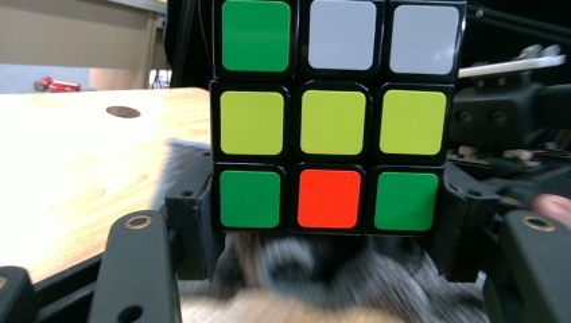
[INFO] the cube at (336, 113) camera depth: 76 millimeters
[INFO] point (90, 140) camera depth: 353 millimeters
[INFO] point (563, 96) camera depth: 139 millimeters
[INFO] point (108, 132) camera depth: 382 millimeters
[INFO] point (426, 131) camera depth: 76 millimeters
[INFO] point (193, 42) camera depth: 1359 millimeters
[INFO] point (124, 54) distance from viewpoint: 1650 millimeters
